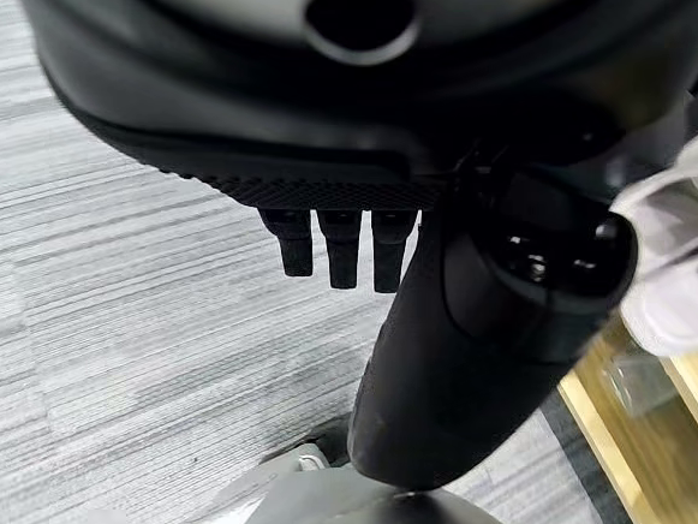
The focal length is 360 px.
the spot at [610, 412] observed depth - 50.2cm
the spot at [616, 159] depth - 5.2cm
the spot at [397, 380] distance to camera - 6.7cm
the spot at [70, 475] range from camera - 49.9cm
